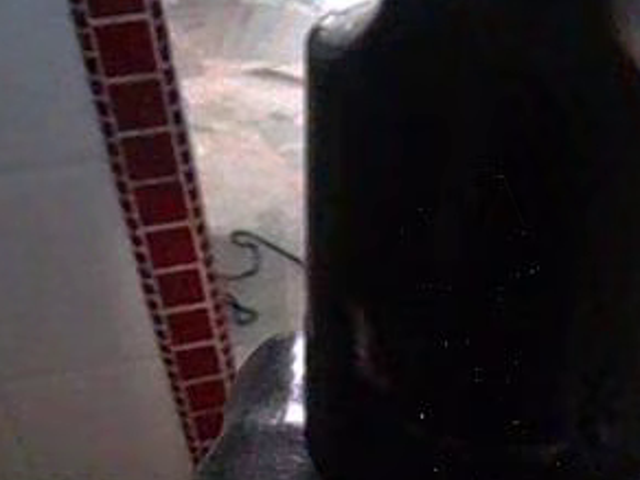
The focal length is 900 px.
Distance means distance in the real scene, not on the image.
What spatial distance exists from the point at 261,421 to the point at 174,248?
836 millimetres

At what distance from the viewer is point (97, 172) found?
85.0 cm

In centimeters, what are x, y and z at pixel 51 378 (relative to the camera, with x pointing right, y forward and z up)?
(-28.7, 96.6, -14.9)

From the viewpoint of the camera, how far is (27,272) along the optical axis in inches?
35.29

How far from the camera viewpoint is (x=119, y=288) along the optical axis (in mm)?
918

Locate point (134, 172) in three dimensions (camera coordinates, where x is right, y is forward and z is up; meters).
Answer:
(-0.170, 0.848, 0.062)

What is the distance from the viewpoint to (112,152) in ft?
2.755

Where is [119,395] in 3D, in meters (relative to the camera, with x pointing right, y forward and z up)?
(-0.221, 0.989, -0.172)

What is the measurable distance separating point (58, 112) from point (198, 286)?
21.6cm

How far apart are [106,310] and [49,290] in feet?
0.194

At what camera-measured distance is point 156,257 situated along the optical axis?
0.896 m

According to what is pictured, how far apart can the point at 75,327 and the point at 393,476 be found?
921 millimetres

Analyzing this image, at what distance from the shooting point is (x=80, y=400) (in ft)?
3.233

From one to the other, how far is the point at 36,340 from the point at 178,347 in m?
0.145

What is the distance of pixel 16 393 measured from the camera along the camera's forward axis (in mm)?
971

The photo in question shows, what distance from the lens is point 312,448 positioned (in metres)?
0.062

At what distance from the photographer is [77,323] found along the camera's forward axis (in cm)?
93.4

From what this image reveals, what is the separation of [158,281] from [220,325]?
84 millimetres
